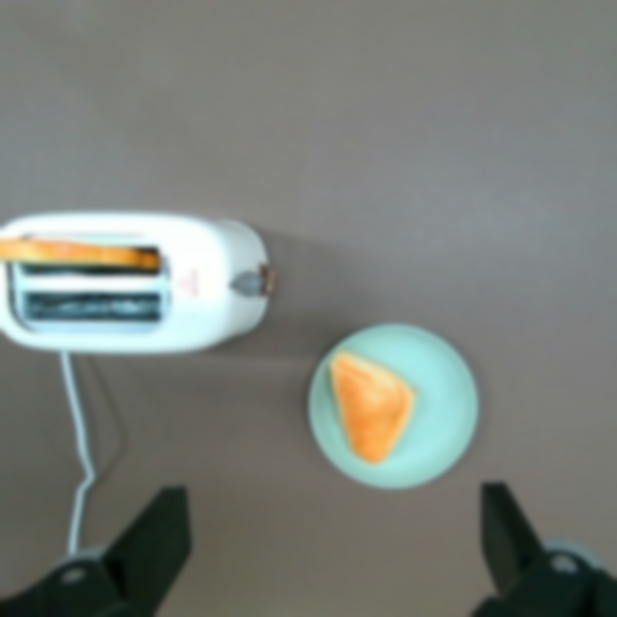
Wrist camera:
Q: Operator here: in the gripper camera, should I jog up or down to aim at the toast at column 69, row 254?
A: up
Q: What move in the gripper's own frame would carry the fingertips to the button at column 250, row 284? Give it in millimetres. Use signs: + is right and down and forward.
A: (-104, -37, 312)
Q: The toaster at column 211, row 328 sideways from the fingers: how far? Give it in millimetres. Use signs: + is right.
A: -137
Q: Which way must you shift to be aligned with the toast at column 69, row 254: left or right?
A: left
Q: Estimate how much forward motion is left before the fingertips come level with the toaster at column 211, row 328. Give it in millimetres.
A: 297
